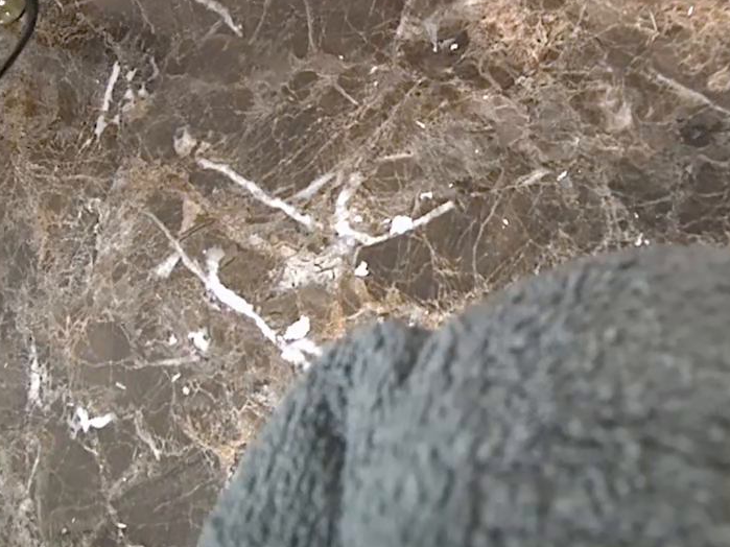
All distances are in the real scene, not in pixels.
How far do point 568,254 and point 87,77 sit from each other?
30.8 cm

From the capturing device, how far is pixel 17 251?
1.418ft

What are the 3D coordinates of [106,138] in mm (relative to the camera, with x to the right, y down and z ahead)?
(-127, -68, 405)

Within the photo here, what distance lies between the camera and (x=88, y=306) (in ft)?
1.266

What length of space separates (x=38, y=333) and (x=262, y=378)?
6.00 inches

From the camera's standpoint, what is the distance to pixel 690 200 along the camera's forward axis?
20.6cm

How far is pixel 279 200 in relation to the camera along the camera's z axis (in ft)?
1.049

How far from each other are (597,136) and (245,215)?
0.164 m

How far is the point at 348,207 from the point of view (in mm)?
295

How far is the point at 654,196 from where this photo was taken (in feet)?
0.700

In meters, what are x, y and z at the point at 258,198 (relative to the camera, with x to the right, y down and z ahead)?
(-0.042, -0.032, 0.328)

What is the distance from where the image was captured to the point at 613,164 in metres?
0.224

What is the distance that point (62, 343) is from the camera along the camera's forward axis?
39.2 centimetres

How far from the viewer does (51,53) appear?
0.455 meters

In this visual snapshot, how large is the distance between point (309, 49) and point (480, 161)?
11.0 centimetres

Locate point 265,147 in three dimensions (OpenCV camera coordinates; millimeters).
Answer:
(-41, -54, 331)
